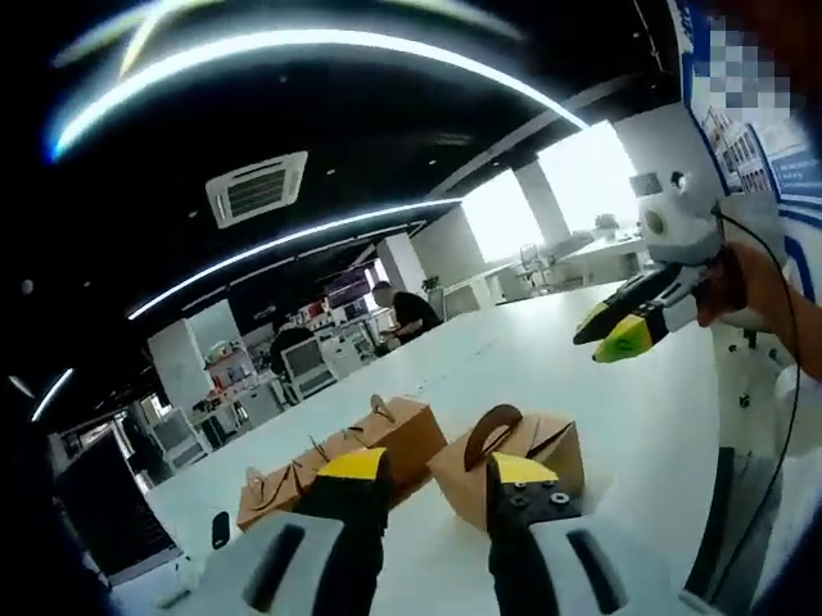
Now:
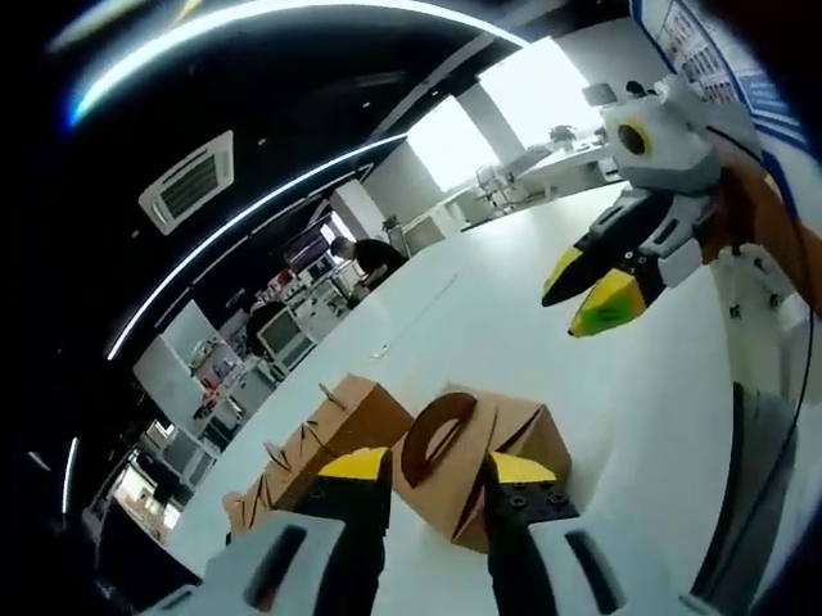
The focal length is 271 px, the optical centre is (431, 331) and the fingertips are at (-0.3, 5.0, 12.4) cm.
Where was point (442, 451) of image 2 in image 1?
[493, 448]
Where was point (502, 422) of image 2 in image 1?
[542, 432]
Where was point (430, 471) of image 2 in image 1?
[481, 461]
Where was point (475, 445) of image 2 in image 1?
[520, 448]
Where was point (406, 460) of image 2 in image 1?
[469, 450]
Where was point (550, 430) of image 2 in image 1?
[573, 444]
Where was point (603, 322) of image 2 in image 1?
[619, 351]
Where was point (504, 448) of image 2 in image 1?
[532, 453]
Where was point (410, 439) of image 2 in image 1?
[473, 432]
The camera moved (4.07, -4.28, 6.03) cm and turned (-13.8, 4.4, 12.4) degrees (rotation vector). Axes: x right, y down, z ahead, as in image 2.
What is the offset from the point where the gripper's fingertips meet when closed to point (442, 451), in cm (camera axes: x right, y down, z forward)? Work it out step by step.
Same point in image 1: (493, 448)
Lens distortion: small
Without the rotation = (493, 448) rotated by (13.8, -4.4, -12.4) degrees = (483, 364)
Disparity in y = 364 − 451 = -87 px
Pixels from centre = 364 − 331 = 33 px
Depth = (focal length × move down − pixels from centre × move ahead) / disparity = (271 × (-4.28) − 33 × 6.03) / (-87) = (-1159.88 − 198.99) / (-87) = -1358.87 / (-87) = 15.6 cm
Right of the camera ≈ 0.7 cm
Down from the camera ≈ 7.4 cm
Offset = (right, down, depth) − fingertips = (0.7, 7.4, 15.6) − (-0.3, 5.0, 12.4) = (1.0, 2.4, 3.2) cm
If I closed now, would that point be between the fingertips? no
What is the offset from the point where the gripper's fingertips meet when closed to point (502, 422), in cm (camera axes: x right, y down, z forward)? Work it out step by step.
Same point in image 1: (542, 432)
Lens distortion: noticeable, but triangulation still works here
Without the rotation = (542, 432) rotated by (13.8, -4.4, -12.4) degrees = (525, 340)
Disparity in y = 340 − 422 = -82 px
Pixels from centre = 340 − 331 = 9 px
Depth = (focal length × move down − pixels from centre × move ahead) / disparity = (271 × (-4.28) − 9 × 6.03) / (-82) = (-1159.88 − 54.27) / (-82) = -1214.15 / (-82) = 14.8 cm
Right of the camera ≈ 4.2 cm
Down from the camera ≈ 5.3 cm
Offset = (right, down, depth) − fingertips = (4.2, 5.3, 14.8) − (-0.3, 5.0, 12.4) = (4.5, 0.3, 2.4) cm
If I closed now, would that point be between the fingertips? no
